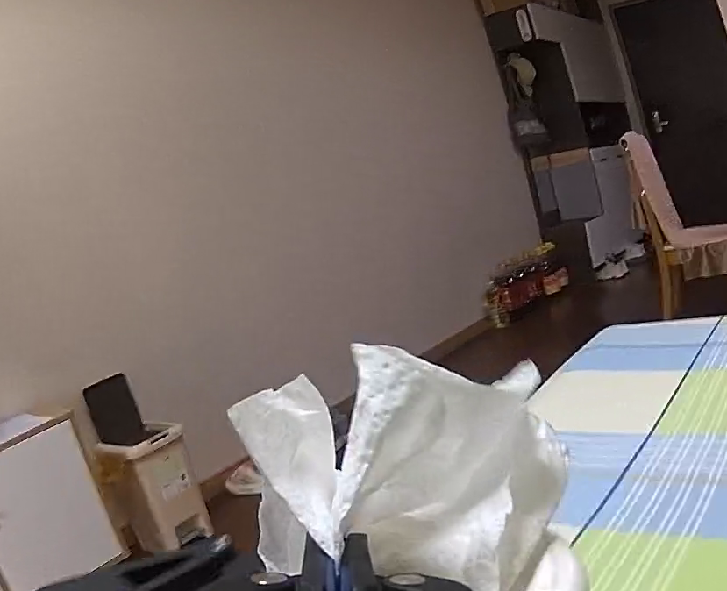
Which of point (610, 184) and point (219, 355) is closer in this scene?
point (219, 355)

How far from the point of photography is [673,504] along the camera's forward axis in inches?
16.33

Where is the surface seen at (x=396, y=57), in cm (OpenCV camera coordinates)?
(20.9, -146.4, 382.8)

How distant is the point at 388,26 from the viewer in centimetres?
381.5

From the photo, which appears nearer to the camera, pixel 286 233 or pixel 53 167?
pixel 53 167

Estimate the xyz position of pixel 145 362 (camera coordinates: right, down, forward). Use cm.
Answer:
(-83.5, 24.3, 240.6)

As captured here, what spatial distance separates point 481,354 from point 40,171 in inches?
96.60

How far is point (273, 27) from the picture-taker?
3125mm

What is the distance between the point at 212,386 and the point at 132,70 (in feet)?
4.493

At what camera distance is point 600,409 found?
625mm

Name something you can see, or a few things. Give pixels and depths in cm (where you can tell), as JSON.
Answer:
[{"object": "bin", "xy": [154, 478], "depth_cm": 202.7}, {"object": "tissue", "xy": [439, 469]}]

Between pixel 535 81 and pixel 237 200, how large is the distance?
3053mm

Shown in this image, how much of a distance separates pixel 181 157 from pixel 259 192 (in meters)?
0.426

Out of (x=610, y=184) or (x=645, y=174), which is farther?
(x=610, y=184)

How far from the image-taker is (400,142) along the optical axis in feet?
12.224

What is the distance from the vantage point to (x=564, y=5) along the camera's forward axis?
4.961 meters

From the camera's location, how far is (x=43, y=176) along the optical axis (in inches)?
85.61

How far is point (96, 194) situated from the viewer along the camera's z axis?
2.333 metres
